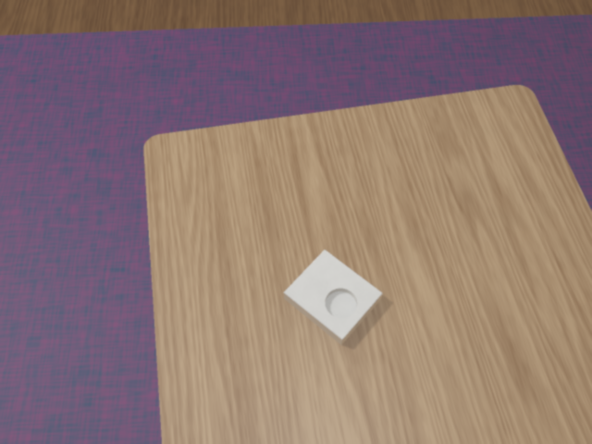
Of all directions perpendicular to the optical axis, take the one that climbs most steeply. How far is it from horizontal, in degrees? Roughly 30°
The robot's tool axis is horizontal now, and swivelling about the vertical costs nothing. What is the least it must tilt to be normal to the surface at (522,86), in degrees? Roughly 87°
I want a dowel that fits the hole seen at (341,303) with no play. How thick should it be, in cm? Roughly 2.6 cm
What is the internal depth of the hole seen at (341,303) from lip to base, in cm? Roughly 0.6 cm
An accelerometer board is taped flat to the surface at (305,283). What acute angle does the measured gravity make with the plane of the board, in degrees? Roughly 90°
